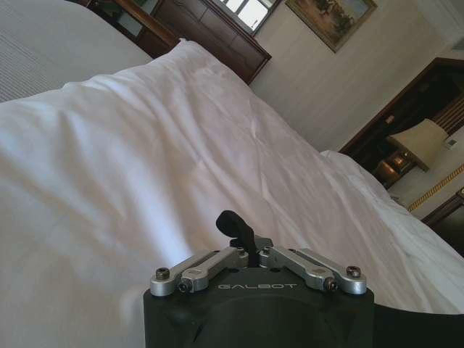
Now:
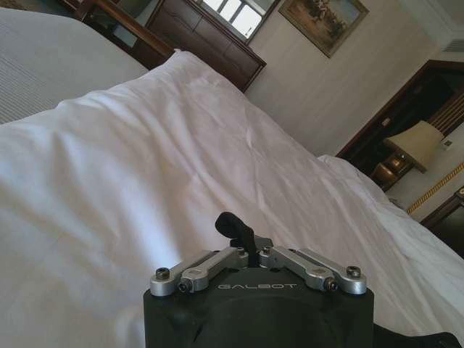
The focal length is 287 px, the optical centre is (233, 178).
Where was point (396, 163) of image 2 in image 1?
[399, 161]
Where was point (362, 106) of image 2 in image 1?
[366, 103]
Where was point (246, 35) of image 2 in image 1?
[252, 27]
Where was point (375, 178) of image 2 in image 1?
[377, 175]
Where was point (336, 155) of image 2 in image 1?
[339, 151]
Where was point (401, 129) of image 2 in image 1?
[405, 127]
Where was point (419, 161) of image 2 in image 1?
[422, 159]
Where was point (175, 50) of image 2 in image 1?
[181, 39]
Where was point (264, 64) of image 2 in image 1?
[269, 57]
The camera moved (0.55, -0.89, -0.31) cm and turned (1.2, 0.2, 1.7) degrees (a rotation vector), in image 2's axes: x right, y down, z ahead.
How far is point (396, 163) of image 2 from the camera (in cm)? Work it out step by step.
Match in image 1: (399, 161)
Lens distortion: small
Without the rotation = (399, 161) rotated by (-1.2, -0.2, -1.7) degrees = (397, 162)
Shift in x = 397 - 396 = 1 px, too small to triangulate
Depth ≈ 249.0 cm
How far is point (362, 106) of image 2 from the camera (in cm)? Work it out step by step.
Match in image 1: (366, 103)
Lens distortion: small
Without the rotation = (366, 103) rotated by (-1.2, -0.2, -1.7) degrees = (362, 106)
Shift in x = 362 - 362 = 0 px, too small to triangulate
Depth ≈ 352.9 cm
